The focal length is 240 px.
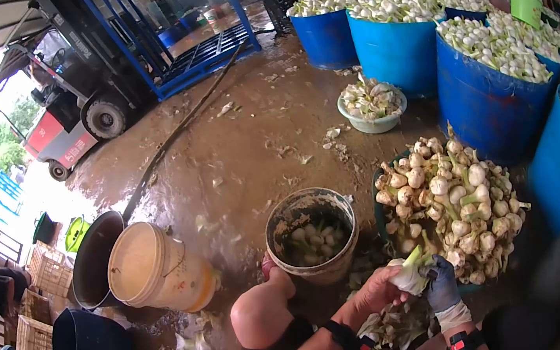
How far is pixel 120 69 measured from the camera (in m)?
1.823

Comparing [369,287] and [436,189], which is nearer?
[369,287]

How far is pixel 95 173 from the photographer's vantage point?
1.928m

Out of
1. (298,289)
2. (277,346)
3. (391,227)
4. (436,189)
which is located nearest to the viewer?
(277,346)

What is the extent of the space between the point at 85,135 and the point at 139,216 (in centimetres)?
168.5

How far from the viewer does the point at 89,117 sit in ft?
6.187

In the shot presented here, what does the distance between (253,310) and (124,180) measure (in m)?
1.681

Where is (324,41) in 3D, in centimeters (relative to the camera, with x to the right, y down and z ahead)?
(29.8, -88.3, 138.8)

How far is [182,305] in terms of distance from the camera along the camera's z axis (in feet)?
2.348

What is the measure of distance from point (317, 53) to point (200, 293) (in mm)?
1578

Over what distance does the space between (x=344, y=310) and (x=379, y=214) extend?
1.178 ft

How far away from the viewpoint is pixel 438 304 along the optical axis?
0.325 m

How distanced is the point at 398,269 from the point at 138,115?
257.3 centimetres

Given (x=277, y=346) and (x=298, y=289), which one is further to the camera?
(x=298, y=289)

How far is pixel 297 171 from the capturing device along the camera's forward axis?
108.1 centimetres

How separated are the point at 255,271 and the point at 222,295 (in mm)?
162

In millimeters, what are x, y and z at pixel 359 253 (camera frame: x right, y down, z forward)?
(277, 265, 769)

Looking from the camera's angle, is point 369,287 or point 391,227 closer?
point 369,287

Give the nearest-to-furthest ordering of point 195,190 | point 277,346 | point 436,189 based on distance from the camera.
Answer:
point 277,346 → point 436,189 → point 195,190

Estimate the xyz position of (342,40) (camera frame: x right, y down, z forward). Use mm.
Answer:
(415, -891, 1371)

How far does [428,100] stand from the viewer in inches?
40.98

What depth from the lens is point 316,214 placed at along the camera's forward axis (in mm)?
801

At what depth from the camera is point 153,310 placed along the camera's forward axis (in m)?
0.870
